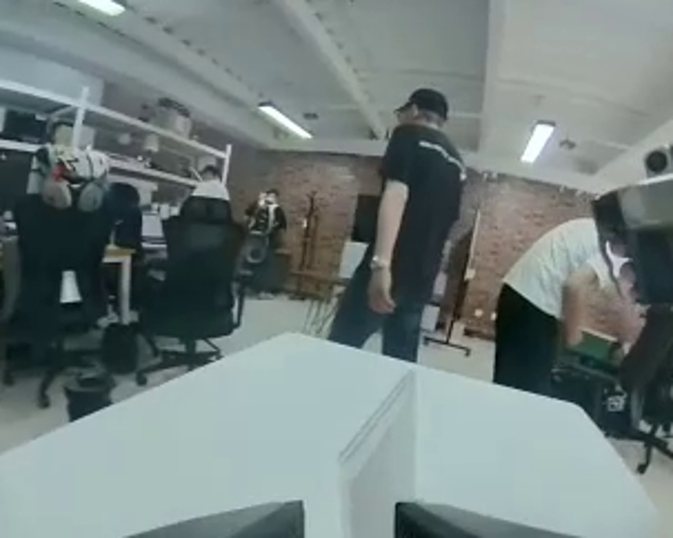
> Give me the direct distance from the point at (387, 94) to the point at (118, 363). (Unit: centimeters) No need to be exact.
410 cm
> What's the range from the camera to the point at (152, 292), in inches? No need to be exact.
85 in
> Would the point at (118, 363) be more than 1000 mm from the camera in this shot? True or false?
true
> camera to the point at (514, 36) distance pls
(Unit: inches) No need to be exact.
96 in
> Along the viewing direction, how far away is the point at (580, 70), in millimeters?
2505 mm
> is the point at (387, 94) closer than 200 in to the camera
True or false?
true
